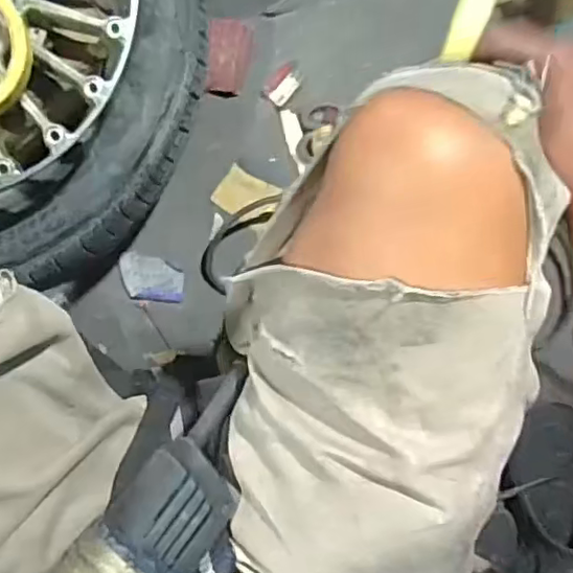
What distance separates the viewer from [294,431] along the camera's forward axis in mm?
343

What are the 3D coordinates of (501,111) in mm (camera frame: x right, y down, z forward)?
(93, -76, 304)

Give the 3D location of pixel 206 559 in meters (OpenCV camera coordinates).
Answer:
(-0.050, 0.168, 0.364)

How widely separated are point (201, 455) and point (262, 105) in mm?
467

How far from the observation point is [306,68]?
28.45 inches

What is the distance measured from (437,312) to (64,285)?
1.537 feet

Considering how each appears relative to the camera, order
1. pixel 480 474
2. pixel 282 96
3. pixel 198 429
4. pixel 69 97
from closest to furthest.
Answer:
pixel 480 474 < pixel 198 429 < pixel 69 97 < pixel 282 96

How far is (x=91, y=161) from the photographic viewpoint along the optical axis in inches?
20.64

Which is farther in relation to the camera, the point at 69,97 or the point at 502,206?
the point at 69,97

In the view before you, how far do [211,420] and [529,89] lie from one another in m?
0.244

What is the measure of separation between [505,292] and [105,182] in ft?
1.135

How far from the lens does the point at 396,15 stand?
75.0cm

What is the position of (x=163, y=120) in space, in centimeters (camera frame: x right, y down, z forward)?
(-11.0, -14.0, 53.9)

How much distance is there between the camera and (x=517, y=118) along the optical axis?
1.003ft

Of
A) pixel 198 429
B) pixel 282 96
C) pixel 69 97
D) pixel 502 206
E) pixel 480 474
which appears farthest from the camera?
pixel 282 96

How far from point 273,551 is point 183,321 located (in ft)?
1.253

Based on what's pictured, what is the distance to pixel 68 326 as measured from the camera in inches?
15.22

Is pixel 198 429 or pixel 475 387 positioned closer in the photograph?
pixel 475 387

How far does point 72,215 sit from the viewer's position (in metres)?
0.516

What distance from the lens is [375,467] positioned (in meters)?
0.324

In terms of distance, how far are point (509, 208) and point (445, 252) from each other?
0.033 m

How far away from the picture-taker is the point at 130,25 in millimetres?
466

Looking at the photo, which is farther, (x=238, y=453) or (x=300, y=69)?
(x=300, y=69)
